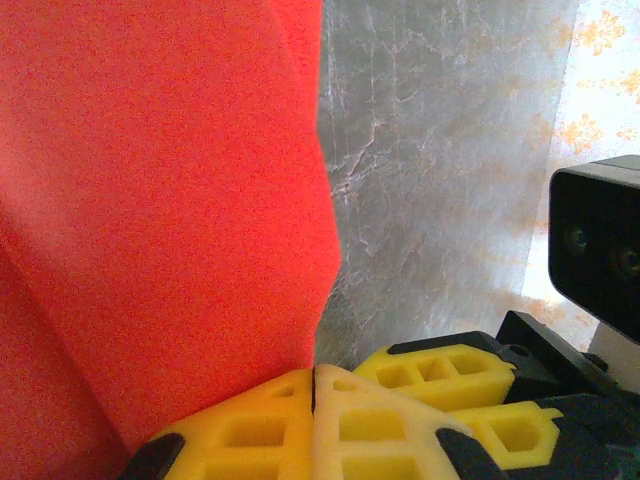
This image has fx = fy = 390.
From the camera's viewpoint, the closer of pixel column 433, row 48 and pixel column 253, row 322 is pixel column 253, row 322.
From the camera's viewpoint, the closer of pixel column 222, row 362 and pixel column 598, row 426 is pixel column 222, row 362.
Looking through the camera, pixel column 275, row 108 is about 2.8 inches away.
The photo places pixel column 104, row 214 at a depth of 2.0 inches.
